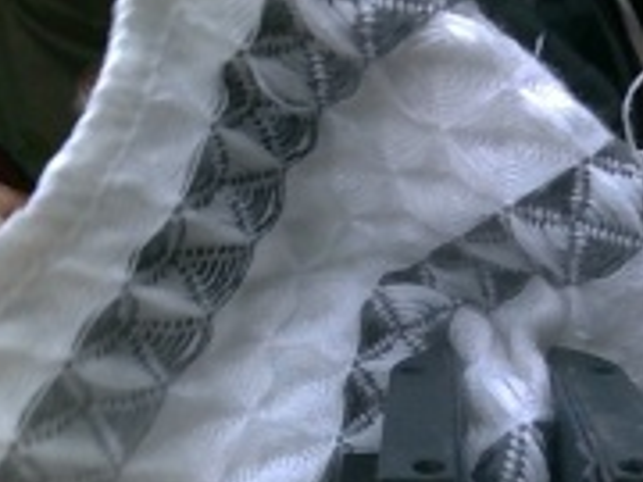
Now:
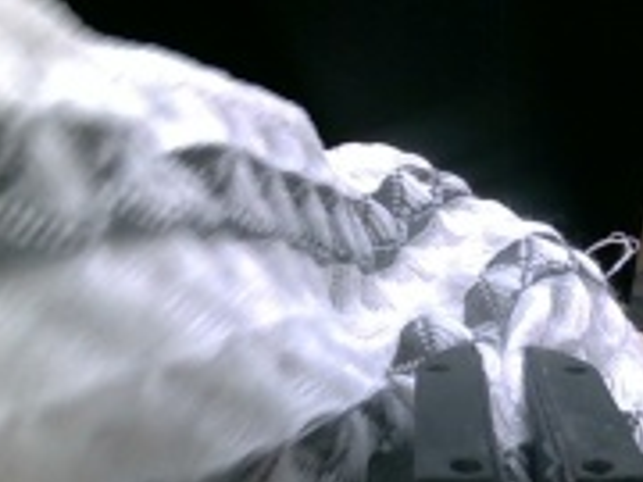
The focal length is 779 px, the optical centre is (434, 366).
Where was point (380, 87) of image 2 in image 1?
out of view
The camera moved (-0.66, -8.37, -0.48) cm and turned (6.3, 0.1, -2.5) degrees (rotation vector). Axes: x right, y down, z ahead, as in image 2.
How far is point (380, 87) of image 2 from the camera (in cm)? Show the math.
Same point in image 1: out of view, so can't triangulate
Depth ≈ 92.3 cm
